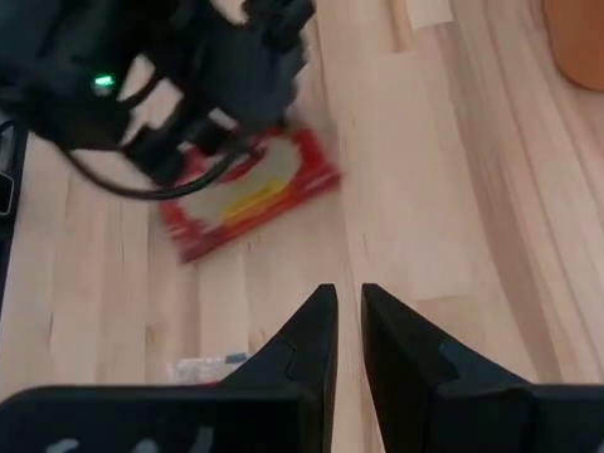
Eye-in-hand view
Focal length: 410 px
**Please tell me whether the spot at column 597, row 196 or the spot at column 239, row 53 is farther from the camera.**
spot at column 597, row 196

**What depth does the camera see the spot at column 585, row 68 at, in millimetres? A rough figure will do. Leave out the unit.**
322

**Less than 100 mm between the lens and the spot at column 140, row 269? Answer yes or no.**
No.

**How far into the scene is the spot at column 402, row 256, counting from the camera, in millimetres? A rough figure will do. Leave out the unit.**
324

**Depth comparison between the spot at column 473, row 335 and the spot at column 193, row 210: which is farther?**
spot at column 193, row 210

